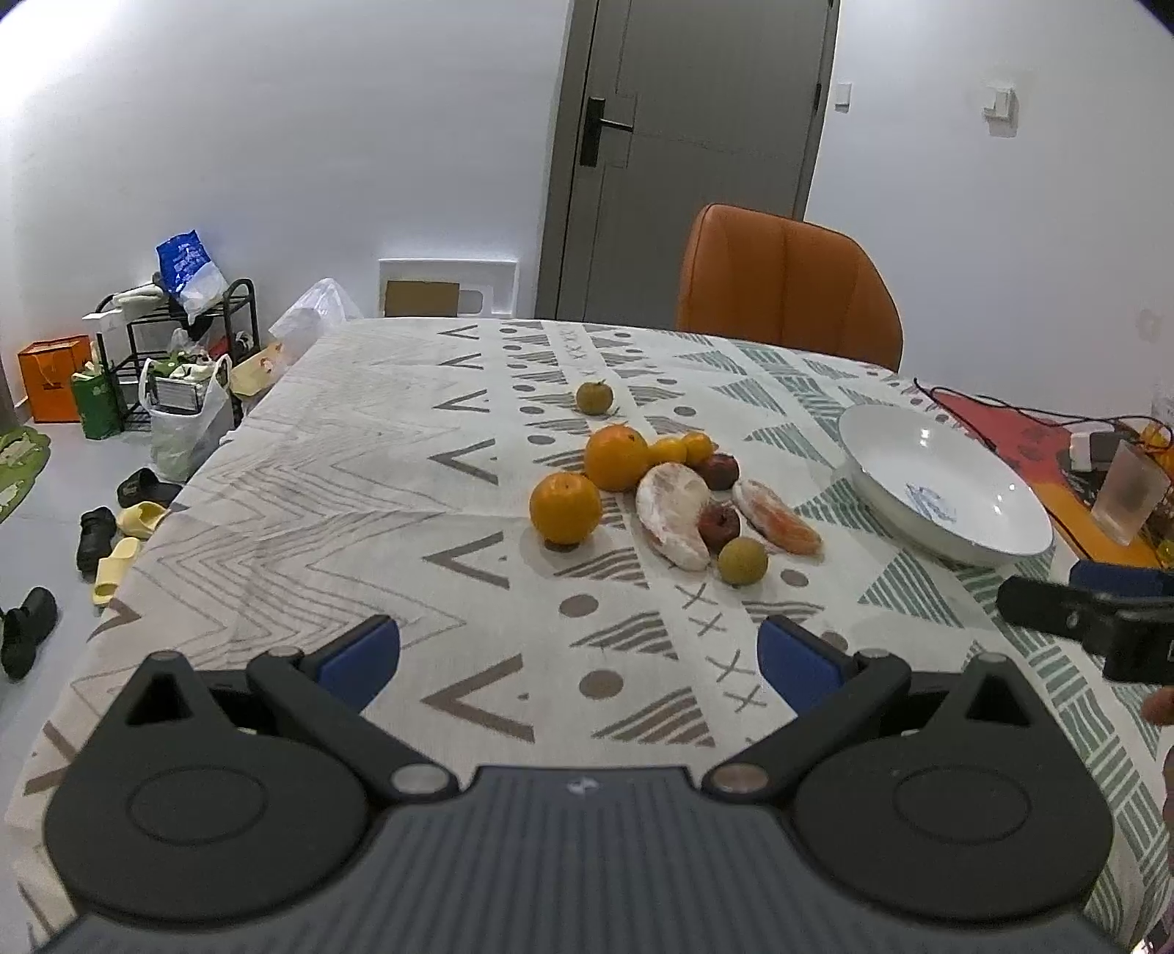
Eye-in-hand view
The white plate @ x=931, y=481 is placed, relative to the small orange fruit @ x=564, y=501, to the right in this shot.
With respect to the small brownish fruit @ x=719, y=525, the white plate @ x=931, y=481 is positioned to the right in the frame.
